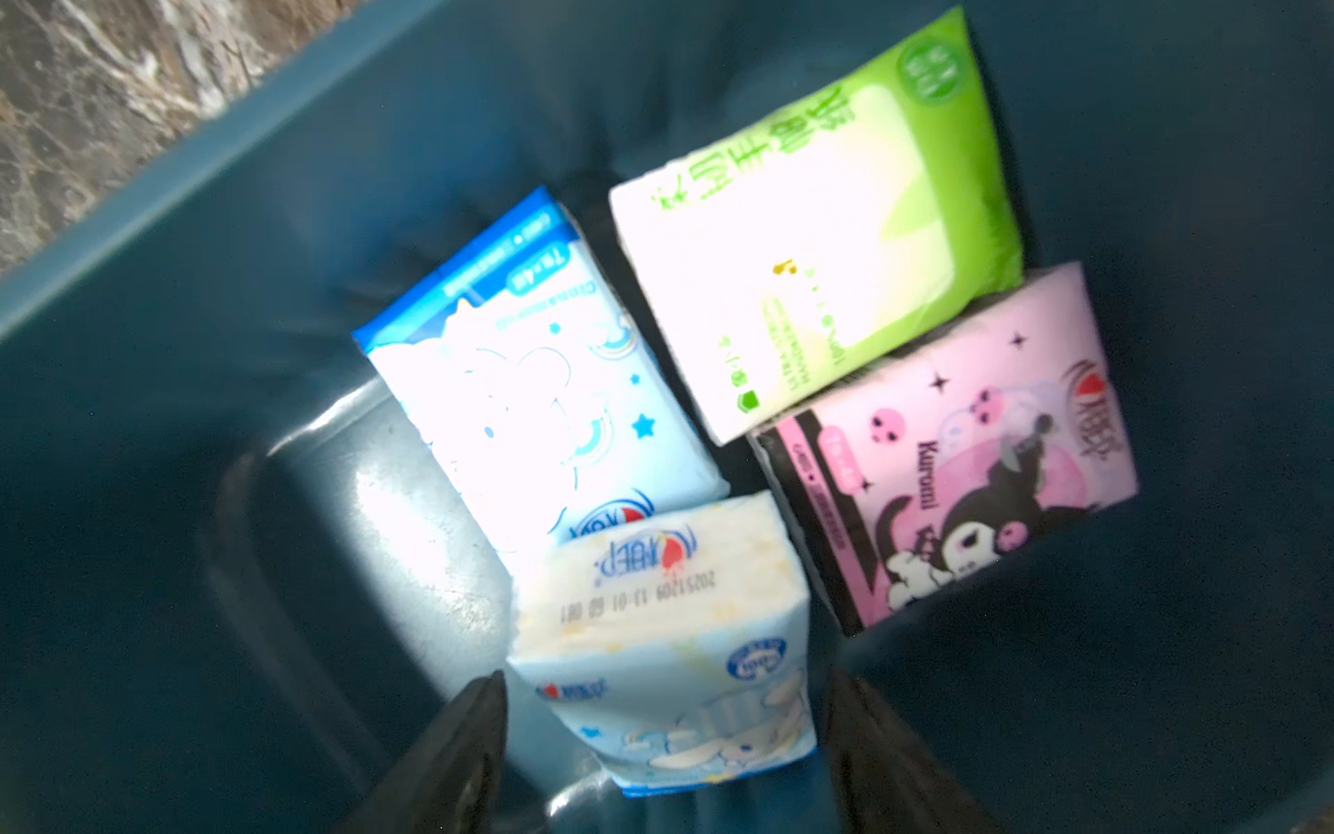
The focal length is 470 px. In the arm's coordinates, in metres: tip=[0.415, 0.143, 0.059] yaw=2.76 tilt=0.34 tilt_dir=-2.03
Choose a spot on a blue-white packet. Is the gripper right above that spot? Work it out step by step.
Blue-white packet: pixel (663, 636)
Going straight down, the gripper lands at: (663, 693)
Gap right in the picture ≈ 0.000 m
Gap up in the picture ≈ 0.018 m
Picture right, in the arm's axes = (cos(yaw), sin(yaw)) = (cos(2.76), sin(2.76)) = (-0.928, 0.372)
Picture up, in the arm's axes = (-sin(yaw), cos(yaw)) = (-0.372, -0.928)
Move = gap right × picture right + gap up × picture up = 0.000 × (-0.928, 0.372) + 0.018 × (-0.372, -0.928) = (-0.007, -0.017) m
New position = tip + move = (0.415, 0.143) + (-0.007, -0.017) = (0.408, 0.126) m
Distance to move = √((-0.007)² + (-0.017)²) = 0.018 m
Lined up (within 0.02 m)? 0.018 < 0.02, so yes
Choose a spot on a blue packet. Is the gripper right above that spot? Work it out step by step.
Blue packet: pixel (533, 390)
Going straight down, the gripper lands at: (663, 693)
Gap right in the picture ≈ -0.028 m
Gap up in the picture ≈ 0.057 m
Picture right, in the arm's axes = (cos(yaw), sin(yaw)) = (cos(2.76), sin(2.76)) = (-0.928, 0.372)
Picture up, in the arm's axes = (-sin(yaw), cos(yaw)) = (-0.372, -0.928)
Move = gap right × picture right + gap up × picture up = -0.028 × (-0.928, 0.372) + 0.057 × (-0.372, -0.928) = (0.005, -0.063) m
New position = tip + move = (0.415, 0.143) + (0.005, -0.063) = (0.420, 0.080) m
Distance to move = √(0.005² + (-0.063)²) = 0.063 m
Lined up (within 0.02 m)? 0.063 ≥ 0.02, so no
